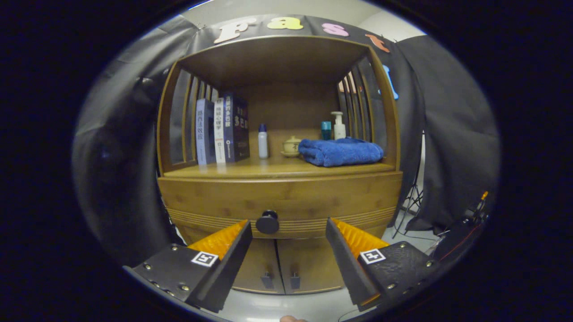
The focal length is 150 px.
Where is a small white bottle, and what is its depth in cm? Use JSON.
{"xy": [263, 141], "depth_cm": 49.0}
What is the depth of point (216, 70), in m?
0.348
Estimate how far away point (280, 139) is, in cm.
59.2
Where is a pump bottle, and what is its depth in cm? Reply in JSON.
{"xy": [339, 125], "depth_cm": 49.0}
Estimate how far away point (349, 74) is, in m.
0.410
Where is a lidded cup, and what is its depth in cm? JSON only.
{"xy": [292, 146], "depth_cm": 47.8}
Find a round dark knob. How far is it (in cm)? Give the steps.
Pixel: (267, 222)
Opposite edges: (255, 222), (279, 222)
Apparent span = 279 - 255 = 24 px
Actual span ≈ 3.7 cm
Distance from the camera = focal length * actual span / apparent span = 150 * 3.7 / 24 = 23.1 cm
